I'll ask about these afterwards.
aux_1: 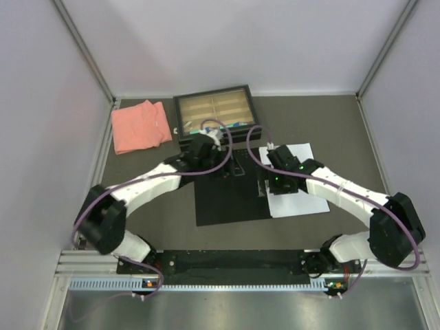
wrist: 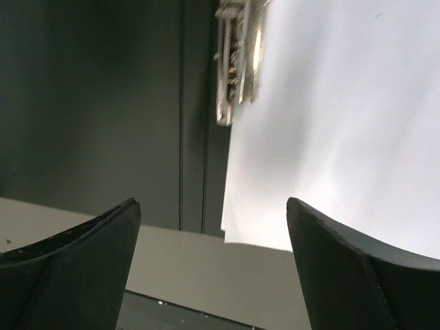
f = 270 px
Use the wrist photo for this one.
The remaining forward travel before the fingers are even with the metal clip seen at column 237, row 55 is 83mm.
